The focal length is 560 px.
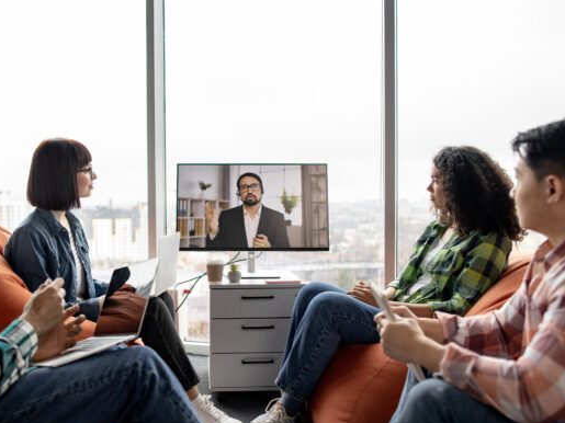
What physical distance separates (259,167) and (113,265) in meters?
1.20

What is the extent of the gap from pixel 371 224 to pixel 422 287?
1.01 metres

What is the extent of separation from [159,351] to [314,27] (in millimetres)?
2075

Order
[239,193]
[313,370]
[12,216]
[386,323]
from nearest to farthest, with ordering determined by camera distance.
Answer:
[386,323] < [313,370] < [239,193] < [12,216]

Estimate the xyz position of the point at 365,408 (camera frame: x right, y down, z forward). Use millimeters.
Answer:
(276, 657, 1889)

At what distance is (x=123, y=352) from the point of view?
1.33m

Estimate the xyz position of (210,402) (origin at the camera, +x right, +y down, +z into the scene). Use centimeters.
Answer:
(-30, 78, 226)

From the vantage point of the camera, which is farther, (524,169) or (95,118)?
(95,118)

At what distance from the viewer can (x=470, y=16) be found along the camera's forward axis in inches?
118

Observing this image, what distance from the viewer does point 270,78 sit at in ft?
10.9

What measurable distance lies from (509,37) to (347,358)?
1816 mm

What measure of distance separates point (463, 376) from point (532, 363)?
5.3 inches

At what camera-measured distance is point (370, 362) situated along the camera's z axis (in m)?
1.97

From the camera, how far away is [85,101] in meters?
3.38

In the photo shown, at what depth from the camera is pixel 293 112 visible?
3311 mm

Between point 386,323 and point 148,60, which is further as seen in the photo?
point 148,60

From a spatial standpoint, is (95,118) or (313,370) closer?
(313,370)

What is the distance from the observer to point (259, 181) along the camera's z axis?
2.92 m

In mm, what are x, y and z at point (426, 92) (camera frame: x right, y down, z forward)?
(761, -634, 3101)

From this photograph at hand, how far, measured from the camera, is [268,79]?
333 cm

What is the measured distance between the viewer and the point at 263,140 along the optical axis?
131 inches

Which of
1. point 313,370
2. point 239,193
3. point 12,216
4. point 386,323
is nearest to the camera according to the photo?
point 386,323

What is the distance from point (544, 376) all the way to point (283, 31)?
2665 millimetres
